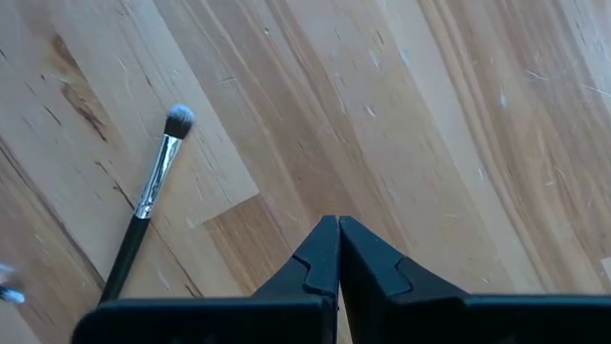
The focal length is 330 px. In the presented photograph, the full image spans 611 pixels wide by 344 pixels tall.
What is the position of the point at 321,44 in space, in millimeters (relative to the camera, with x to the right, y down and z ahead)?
(8, -60, 154)

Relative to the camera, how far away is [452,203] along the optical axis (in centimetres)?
16.4

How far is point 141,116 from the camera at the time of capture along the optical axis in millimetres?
157

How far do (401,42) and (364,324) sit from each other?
0.130m

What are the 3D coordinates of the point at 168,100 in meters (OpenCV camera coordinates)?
(-0.065, -0.034, 0.156)

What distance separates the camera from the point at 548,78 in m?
0.157

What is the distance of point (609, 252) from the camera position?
16.8cm

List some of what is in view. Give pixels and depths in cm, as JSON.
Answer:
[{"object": "slim brush", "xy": [148, 196], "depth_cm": 15.5}]

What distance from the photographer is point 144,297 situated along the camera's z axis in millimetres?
168

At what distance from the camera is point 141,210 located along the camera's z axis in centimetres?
15.5

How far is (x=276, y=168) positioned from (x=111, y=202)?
0.083 meters

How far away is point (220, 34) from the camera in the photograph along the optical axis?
0.153 metres

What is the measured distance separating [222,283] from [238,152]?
0.221 feet

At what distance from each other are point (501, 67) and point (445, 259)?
9.9 centimetres

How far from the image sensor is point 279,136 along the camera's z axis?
0.522 ft
